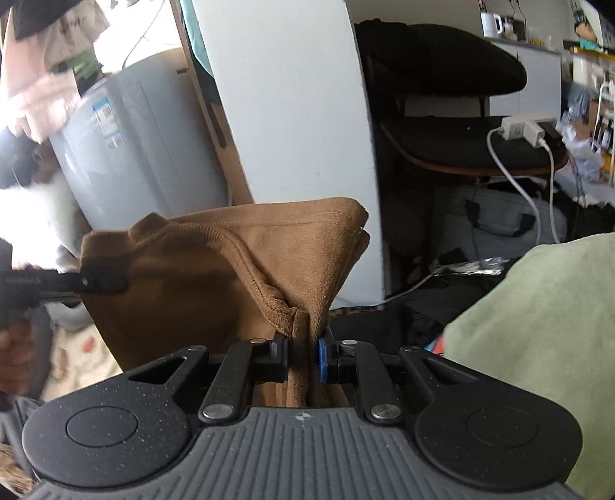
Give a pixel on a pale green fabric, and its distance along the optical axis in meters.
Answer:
[538, 326], 0.178 meters

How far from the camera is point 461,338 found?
30.5 cm

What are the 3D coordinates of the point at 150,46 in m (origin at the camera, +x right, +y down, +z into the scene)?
(-0.578, -0.791, 0.729)

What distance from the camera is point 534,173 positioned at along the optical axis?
0.482 meters

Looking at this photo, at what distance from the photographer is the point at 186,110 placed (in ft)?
2.539

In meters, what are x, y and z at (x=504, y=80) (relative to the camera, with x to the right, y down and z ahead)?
(0.626, -0.562, 0.604)

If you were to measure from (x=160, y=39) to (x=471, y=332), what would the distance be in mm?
1218

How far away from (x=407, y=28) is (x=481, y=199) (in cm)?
54.7

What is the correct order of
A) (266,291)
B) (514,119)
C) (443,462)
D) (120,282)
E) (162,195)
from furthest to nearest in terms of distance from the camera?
(162,195), (514,119), (120,282), (266,291), (443,462)

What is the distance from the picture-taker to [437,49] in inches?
24.16

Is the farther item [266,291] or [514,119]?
[514,119]

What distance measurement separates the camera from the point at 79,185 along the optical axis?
29.11 inches

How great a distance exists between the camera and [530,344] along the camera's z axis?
18.0cm

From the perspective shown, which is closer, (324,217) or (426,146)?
(324,217)

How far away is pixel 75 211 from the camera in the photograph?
81.9 centimetres

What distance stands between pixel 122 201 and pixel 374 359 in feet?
2.964

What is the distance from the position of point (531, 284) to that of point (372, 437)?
0.834 ft

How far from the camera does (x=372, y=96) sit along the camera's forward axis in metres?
0.768
